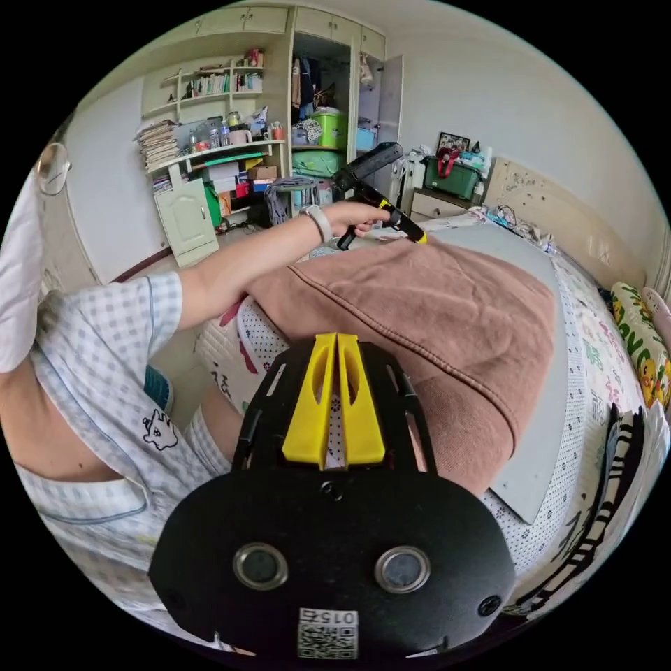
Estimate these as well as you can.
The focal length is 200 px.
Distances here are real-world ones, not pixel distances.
Straight-line distance, pixel (484, 190) to pixel (203, 251)?
Roughly 274cm in a straight line.
Which of these is closer to the viewer: pixel (321, 181) or pixel (237, 189)?
Pretty sure it's pixel (237, 189).
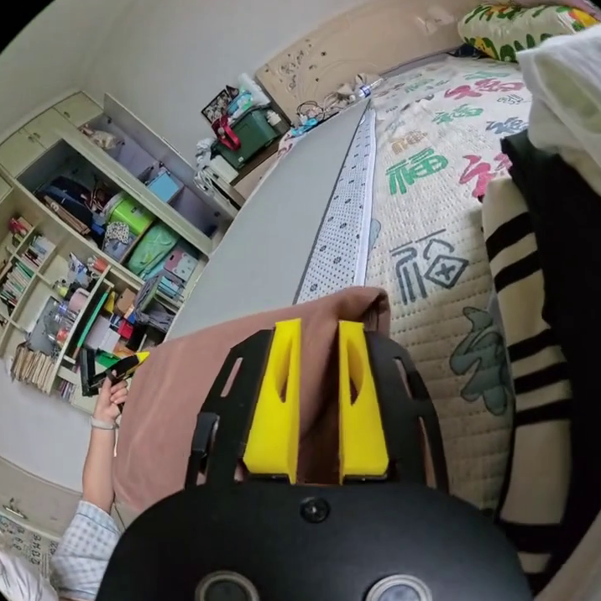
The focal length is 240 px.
Straight-line distance, pixel (170, 254) to pixel (366, 274)?
Roughly 260cm in a straight line.
Which of these is closer to the viewer: pixel (268, 279) or pixel (177, 291)?
Pretty sure it's pixel (268, 279).
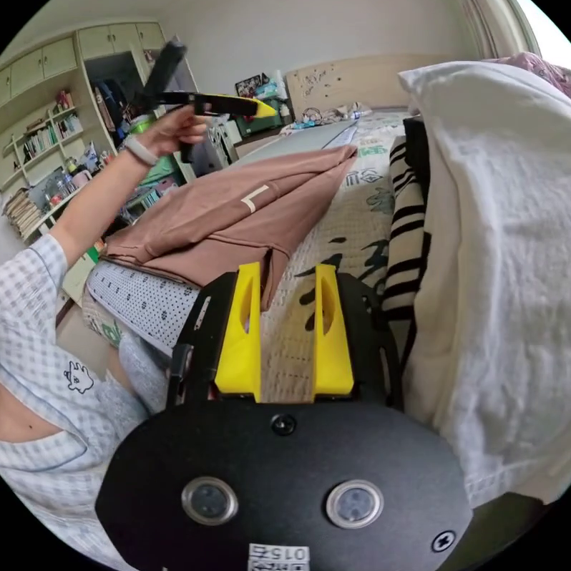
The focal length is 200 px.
Straight-line distance, pixel (305, 285) to pixel (227, 130)?
Roughly 235cm in a straight line.
Which of these is closer to the viewer: pixel (353, 117) or pixel (260, 132)?
Pretty sure it's pixel (353, 117).
